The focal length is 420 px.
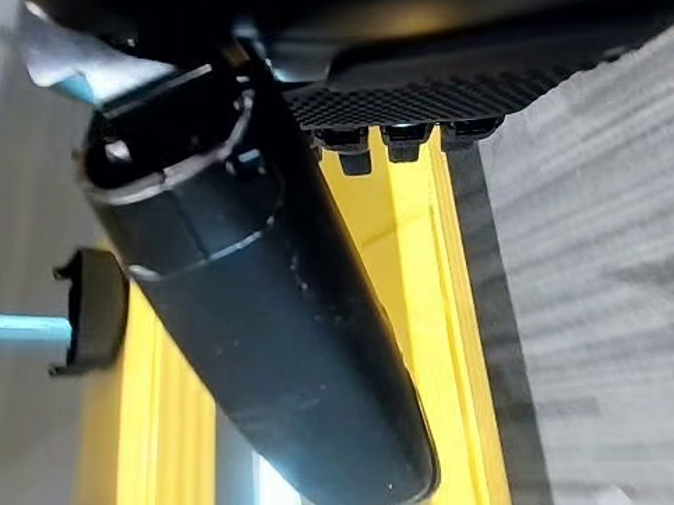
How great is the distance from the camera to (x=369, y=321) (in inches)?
2.76

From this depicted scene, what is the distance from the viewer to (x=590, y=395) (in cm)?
65.8

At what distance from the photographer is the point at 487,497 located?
0.489 metres

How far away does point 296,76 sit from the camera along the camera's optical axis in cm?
5.9

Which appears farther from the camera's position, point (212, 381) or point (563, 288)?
point (563, 288)

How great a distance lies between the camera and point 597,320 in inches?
26.40

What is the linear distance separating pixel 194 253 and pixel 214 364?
0.020 meters

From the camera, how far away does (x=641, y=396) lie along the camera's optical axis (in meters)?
0.600

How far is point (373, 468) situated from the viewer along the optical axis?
0.081m

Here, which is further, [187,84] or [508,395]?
[508,395]

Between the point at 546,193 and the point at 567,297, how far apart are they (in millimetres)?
205

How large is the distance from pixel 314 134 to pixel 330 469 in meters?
0.075

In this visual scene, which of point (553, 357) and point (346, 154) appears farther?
point (553, 357)

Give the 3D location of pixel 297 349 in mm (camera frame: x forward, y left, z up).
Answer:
(63, 6, -15)

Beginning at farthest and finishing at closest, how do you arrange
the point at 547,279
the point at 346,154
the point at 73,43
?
the point at 547,279
the point at 346,154
the point at 73,43

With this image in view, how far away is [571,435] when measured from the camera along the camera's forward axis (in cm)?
67.1

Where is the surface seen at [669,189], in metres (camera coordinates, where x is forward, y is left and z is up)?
(0.618, -0.503, 0.096)

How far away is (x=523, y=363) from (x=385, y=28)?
82.8 centimetres

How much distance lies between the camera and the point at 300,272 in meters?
0.059

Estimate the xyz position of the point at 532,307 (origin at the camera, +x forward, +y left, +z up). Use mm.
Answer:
(770, -368, -103)

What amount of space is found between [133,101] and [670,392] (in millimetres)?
754

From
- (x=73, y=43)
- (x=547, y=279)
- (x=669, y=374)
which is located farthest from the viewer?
(x=547, y=279)

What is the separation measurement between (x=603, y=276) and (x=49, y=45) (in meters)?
0.787
